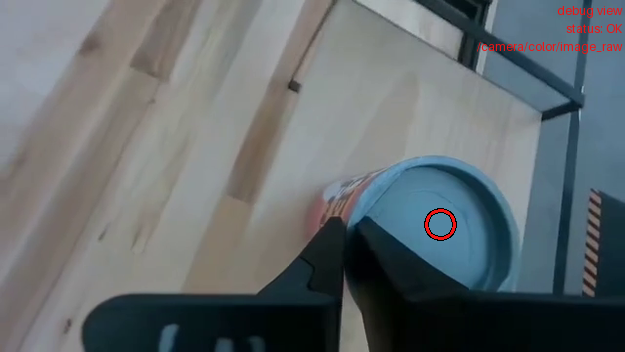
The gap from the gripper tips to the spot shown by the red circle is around 4.0 cm.
